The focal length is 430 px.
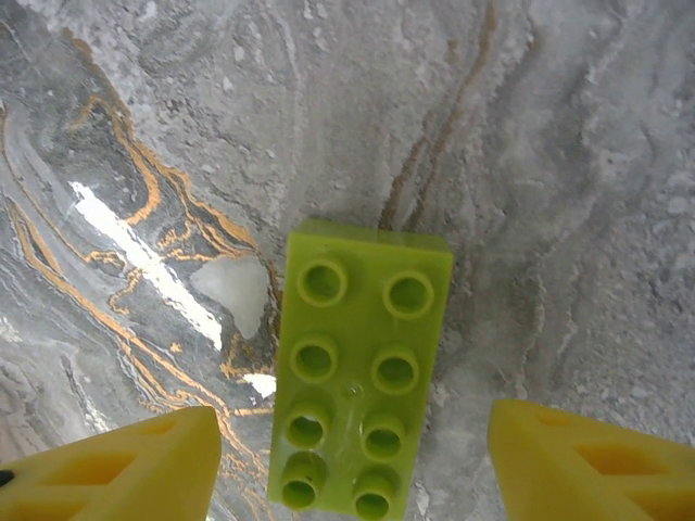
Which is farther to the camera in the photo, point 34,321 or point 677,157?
point 34,321

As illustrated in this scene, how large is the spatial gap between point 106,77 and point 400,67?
0.066m

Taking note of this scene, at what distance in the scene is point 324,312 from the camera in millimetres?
84

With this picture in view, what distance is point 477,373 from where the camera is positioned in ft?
0.345

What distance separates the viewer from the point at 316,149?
0.312 ft

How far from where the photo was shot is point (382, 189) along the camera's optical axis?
0.315ft

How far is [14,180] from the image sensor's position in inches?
4.03

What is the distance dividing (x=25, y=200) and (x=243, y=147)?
0.057 metres

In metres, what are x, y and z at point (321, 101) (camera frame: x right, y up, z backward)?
(-0.006, 0.035, -0.092)

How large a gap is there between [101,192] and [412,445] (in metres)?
0.093

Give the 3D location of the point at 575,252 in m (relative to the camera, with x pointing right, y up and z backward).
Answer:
(0.051, 0.002, -0.096)

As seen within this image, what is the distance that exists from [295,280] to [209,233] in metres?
0.032

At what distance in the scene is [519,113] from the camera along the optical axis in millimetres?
90

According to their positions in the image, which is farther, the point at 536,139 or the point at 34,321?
the point at 34,321

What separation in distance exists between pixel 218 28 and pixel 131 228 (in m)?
0.051

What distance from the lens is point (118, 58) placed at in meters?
0.093

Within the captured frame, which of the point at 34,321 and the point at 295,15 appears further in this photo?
the point at 34,321

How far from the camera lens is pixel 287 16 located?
0.291 ft

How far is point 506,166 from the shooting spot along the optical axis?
9.3 centimetres

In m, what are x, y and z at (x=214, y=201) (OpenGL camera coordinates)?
(-0.032, 0.014, -0.100)

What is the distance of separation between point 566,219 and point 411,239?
0.118 feet
